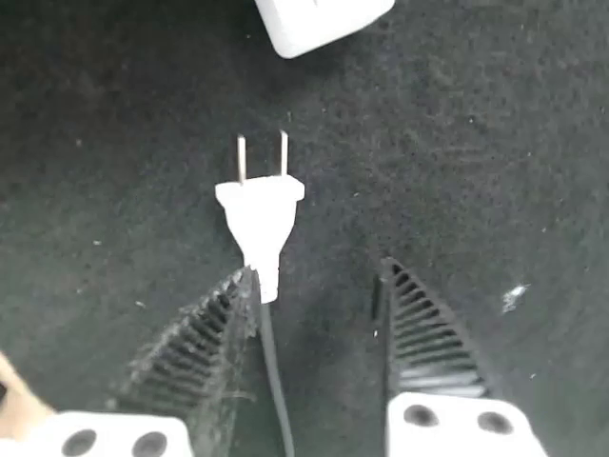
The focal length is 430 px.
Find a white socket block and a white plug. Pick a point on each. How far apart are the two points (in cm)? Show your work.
White socket block: at (301, 26), depth: about 10.5 cm
White plug: at (259, 205), depth: about 12.3 cm
Offset in the image plane: about 4.4 cm
Depth offset = 12.3 - 10.5 = 1.8 cm
Distance = sqrt(offset in the image plane^2 + depth offset^2) = sqrt(4.4^2 + 1.8^2) = 4.8 cm
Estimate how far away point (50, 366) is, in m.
0.125
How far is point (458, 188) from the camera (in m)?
0.153
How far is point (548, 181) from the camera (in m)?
0.164
